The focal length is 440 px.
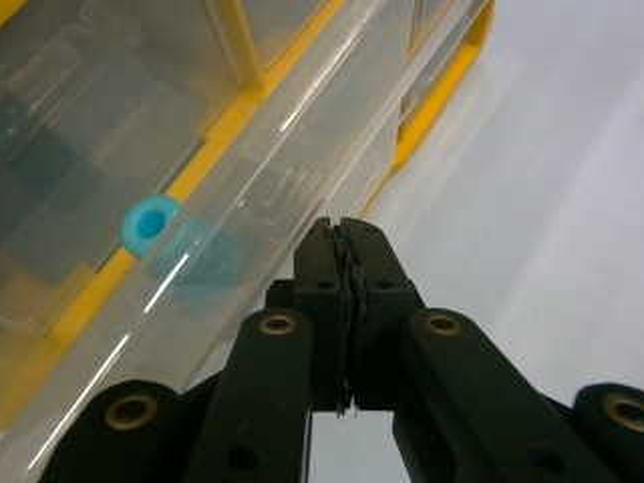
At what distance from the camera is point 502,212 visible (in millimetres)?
367

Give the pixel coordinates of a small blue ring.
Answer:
[147,220]

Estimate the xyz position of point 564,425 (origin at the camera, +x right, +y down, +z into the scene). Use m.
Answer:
(0.029, 0.022, 0.055)

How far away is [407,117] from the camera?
35.5 cm

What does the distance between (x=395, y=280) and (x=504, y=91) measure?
1.261 feet

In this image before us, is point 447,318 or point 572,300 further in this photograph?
point 572,300

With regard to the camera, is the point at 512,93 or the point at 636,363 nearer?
the point at 636,363

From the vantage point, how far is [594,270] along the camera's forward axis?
34.3 centimetres

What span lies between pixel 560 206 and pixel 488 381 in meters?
0.35

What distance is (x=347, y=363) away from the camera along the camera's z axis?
0.282ft

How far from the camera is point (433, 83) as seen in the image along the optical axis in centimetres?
37.3

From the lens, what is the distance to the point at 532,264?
1.145 ft

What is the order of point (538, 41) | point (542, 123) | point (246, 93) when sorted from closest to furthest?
point (246, 93) → point (542, 123) → point (538, 41)

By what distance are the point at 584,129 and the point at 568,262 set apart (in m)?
0.12

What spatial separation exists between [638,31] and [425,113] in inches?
8.75

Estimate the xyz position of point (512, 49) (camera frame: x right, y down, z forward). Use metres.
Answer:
(0.180, -0.183, 0.425)

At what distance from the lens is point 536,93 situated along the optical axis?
405 mm

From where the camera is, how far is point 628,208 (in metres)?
0.36
